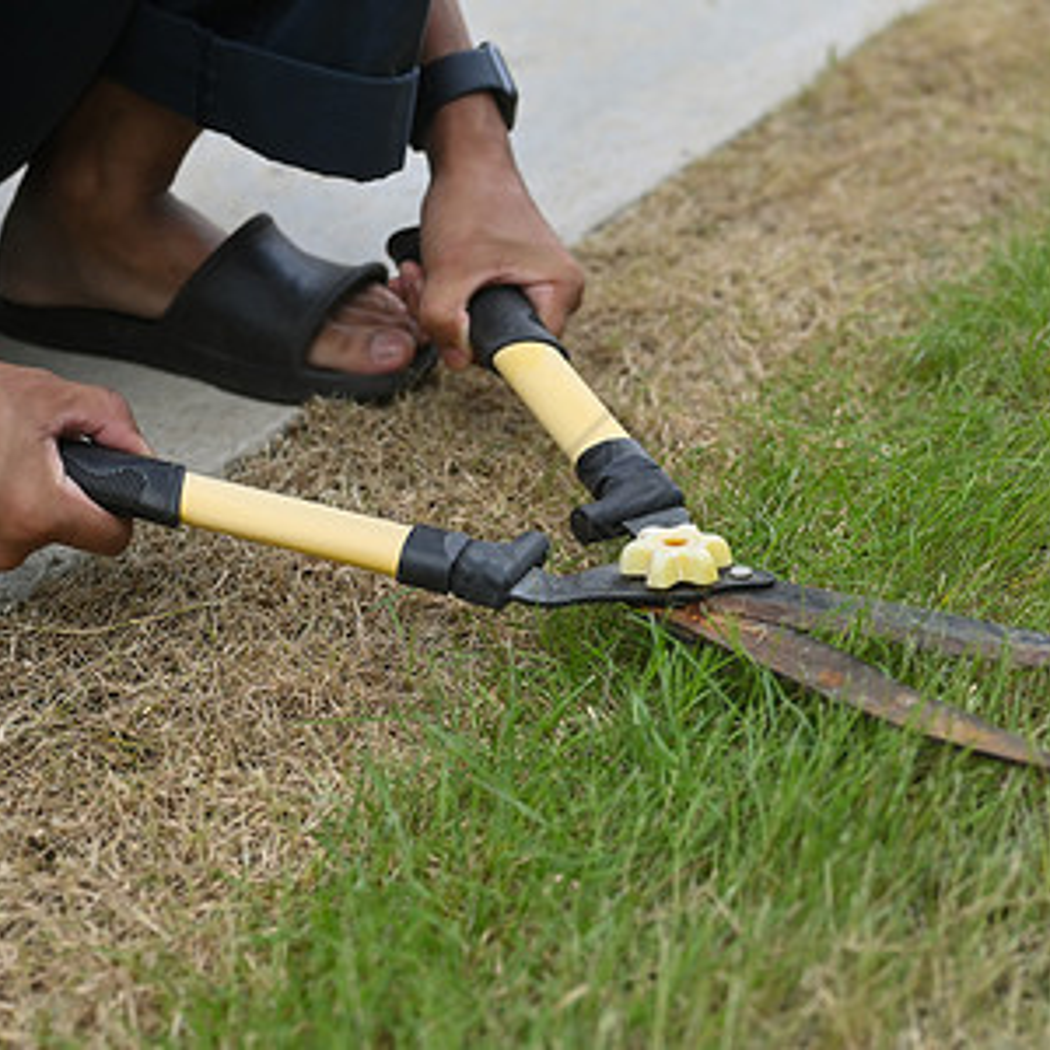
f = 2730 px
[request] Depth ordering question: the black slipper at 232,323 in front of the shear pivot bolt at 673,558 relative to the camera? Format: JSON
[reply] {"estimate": false}
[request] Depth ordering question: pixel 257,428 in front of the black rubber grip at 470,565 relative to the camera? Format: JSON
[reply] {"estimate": false}
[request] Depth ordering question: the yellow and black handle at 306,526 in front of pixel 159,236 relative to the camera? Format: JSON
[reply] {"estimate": true}
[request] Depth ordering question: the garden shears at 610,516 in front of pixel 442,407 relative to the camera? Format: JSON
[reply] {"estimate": true}
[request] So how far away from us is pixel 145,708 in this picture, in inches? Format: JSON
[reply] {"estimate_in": 45.9}
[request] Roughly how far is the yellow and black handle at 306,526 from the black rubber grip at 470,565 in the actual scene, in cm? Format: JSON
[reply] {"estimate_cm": 7.5}
